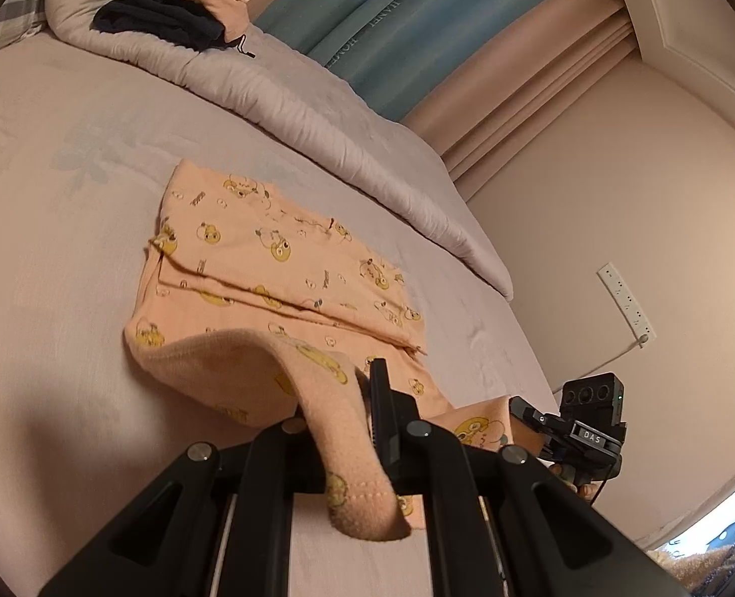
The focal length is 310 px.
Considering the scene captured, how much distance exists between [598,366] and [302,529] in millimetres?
1356

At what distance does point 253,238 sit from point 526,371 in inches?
29.71

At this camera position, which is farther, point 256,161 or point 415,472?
point 256,161

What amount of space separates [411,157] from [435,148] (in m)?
0.530

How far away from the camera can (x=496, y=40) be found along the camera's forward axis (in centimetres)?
99.0

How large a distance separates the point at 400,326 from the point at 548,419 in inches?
8.66

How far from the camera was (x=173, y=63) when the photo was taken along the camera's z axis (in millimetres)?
331

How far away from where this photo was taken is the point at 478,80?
115.9 centimetres

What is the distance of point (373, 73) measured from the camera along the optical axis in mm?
1088

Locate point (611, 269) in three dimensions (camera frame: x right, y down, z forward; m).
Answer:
(1.101, -0.123, 1.075)

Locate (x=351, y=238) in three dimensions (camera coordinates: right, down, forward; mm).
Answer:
(-24, -90, 459)

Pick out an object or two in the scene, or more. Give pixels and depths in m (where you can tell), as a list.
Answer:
- orange garment (273, 263): 0.301 m
- bed (37, 243)
- curtain (404, 27): 0.918 m

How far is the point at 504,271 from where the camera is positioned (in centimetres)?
102.1

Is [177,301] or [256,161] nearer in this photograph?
[177,301]

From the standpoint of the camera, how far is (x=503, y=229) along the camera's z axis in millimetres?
1520

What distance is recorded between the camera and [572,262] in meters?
1.222

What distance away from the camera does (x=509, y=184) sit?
1546 mm

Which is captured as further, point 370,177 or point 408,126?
point 408,126
